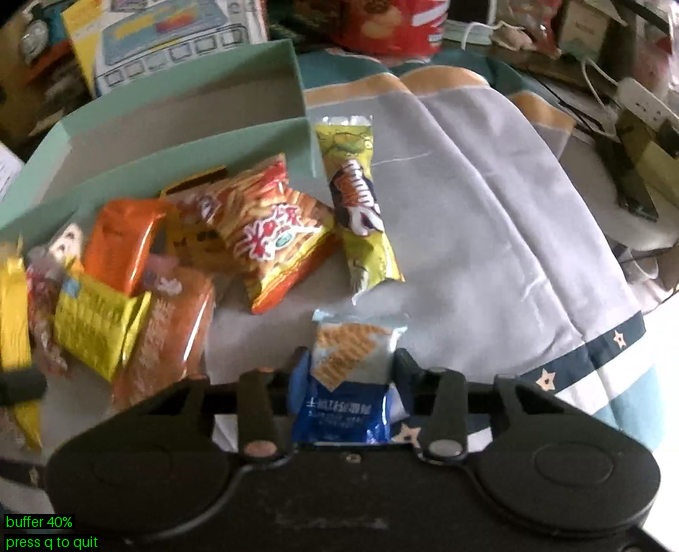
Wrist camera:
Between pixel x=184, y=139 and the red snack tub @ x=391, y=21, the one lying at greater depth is the red snack tub @ x=391, y=21.
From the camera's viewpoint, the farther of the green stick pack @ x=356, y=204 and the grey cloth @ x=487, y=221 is the grey cloth.
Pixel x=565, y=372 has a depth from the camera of 16.2 centimeters.
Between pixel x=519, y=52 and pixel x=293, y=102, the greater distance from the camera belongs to pixel x=519, y=52.
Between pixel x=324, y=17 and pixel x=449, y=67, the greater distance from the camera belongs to pixel x=324, y=17.
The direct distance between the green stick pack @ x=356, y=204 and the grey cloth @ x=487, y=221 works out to 11.0 centimeters.
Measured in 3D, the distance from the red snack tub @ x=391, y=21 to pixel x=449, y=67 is 11.1 centimeters.
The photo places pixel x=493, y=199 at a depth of 23.4 centimeters.
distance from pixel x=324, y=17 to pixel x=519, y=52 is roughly 42.9 centimeters
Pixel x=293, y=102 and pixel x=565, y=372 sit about 35.0 centimeters from each other.
